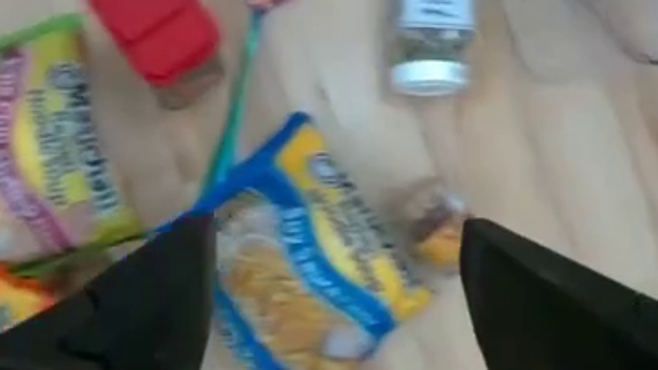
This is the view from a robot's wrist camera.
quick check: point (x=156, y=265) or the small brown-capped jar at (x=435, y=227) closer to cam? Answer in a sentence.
Depth-wise, of point (x=156, y=265) and the small brown-capped jar at (x=435, y=227), the nearer is point (x=156, y=265).
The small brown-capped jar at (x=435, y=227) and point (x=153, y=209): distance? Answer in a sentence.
The distance of the small brown-capped jar at (x=435, y=227) from point (x=153, y=209) is about 17.1 centimeters.
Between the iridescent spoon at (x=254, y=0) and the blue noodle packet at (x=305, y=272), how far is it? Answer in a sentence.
The real-world distance between the blue noodle packet at (x=305, y=272) and the iridescent spoon at (x=254, y=0) is approximately 17.4 centimeters.
